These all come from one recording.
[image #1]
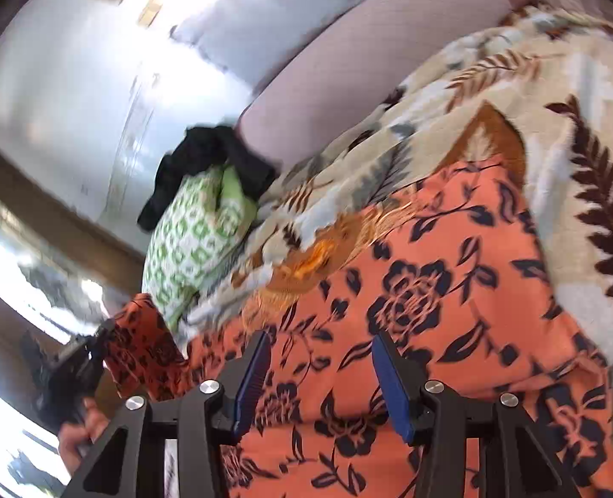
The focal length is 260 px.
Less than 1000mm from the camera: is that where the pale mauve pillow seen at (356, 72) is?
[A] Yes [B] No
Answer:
[A] Yes
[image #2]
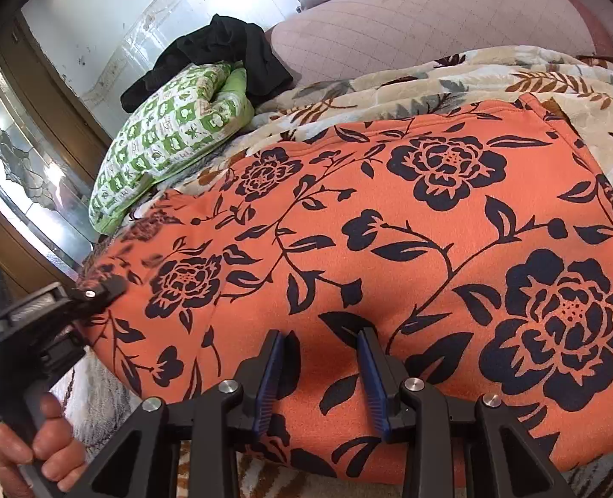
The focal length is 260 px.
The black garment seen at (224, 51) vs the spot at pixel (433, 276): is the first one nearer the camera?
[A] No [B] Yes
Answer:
[A] No
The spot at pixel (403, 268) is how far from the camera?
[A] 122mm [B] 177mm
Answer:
[A] 122mm
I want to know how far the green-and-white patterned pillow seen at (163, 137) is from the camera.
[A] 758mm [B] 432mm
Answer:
[B] 432mm
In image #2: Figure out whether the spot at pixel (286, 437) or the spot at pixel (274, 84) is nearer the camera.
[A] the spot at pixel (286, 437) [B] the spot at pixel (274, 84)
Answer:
[A] the spot at pixel (286, 437)
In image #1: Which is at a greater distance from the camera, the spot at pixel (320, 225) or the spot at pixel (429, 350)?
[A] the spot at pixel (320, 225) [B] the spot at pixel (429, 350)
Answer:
[A] the spot at pixel (320, 225)
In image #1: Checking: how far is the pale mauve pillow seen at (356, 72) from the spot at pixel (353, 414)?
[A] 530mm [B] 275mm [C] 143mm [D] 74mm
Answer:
[A] 530mm
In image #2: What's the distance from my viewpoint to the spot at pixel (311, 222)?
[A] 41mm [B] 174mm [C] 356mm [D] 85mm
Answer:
[B] 174mm
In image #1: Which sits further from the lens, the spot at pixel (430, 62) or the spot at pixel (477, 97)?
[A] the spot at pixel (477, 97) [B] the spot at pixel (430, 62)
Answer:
[B] the spot at pixel (430, 62)
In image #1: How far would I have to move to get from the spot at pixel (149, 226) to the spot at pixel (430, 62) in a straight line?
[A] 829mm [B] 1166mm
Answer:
[A] 829mm
